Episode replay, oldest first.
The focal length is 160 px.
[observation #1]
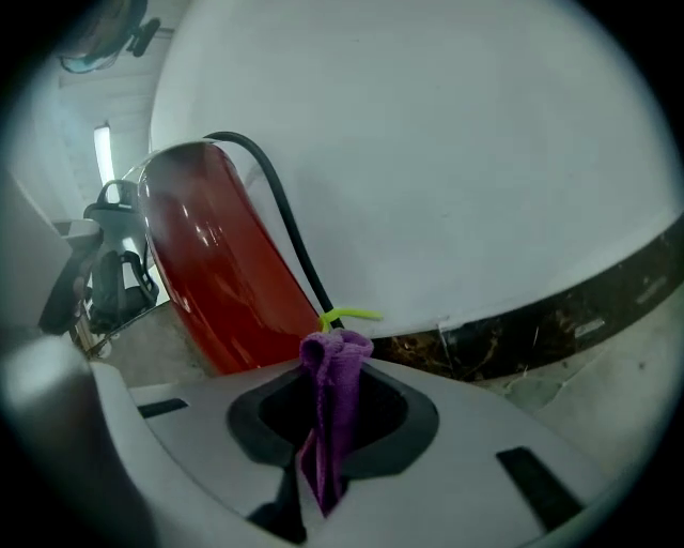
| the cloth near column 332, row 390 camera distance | 0.084 metres |
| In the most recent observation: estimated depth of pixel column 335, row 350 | 0.089 metres |
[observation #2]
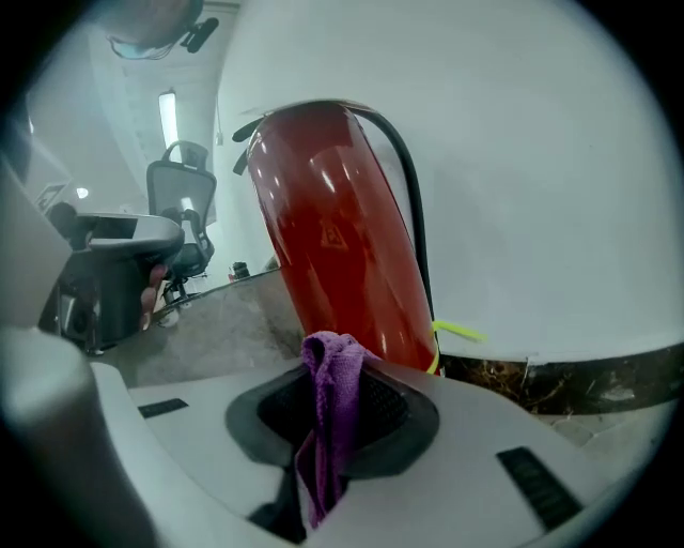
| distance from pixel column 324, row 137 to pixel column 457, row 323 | 0.242 metres |
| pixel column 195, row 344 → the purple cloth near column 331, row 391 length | 0.181 metres |
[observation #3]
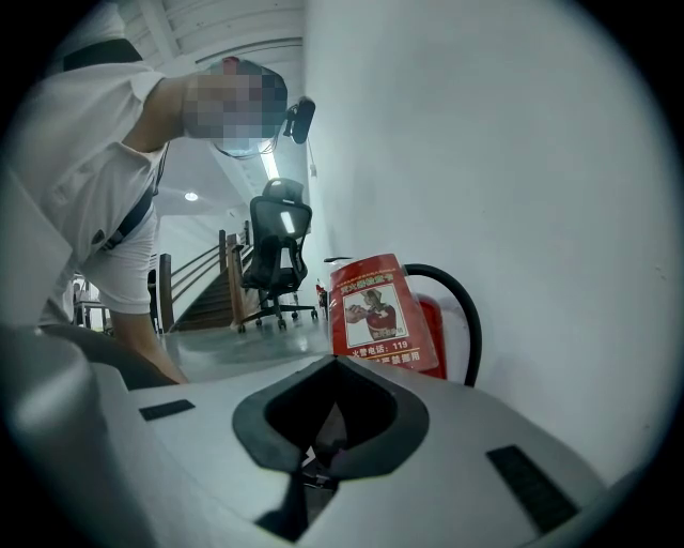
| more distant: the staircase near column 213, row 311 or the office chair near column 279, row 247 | the staircase |
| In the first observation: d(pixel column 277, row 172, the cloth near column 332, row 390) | 0.230 metres |
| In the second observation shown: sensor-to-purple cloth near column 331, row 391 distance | 0.084 metres |
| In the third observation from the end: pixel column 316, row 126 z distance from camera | 0.129 metres |
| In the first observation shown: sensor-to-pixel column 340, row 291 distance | 0.199 metres |
